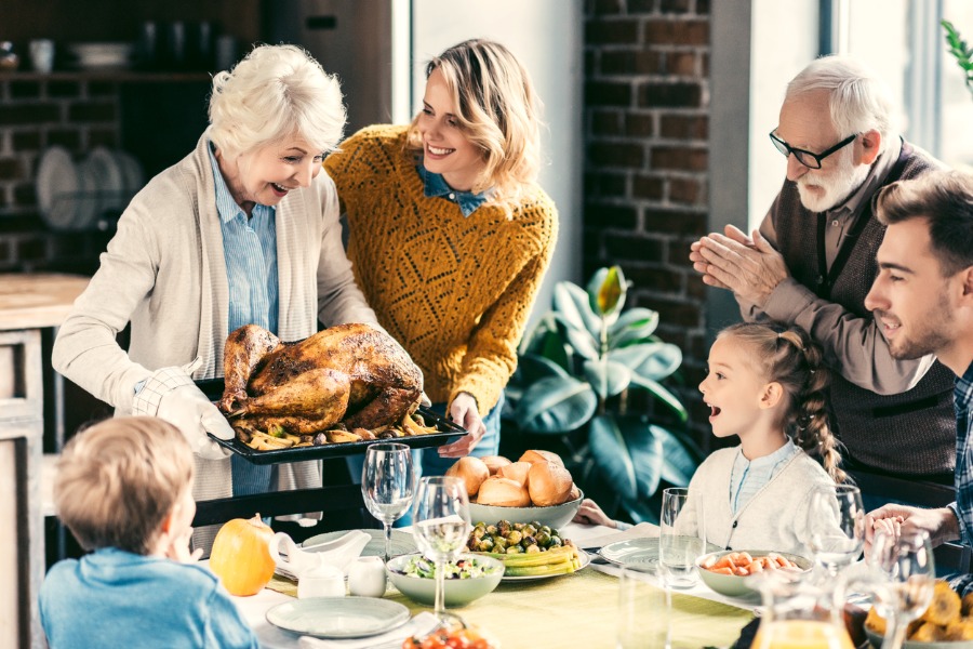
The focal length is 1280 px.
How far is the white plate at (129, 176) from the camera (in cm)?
468.4
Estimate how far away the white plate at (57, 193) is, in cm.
456.2
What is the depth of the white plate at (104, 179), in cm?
461.3
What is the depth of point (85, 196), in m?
4.586
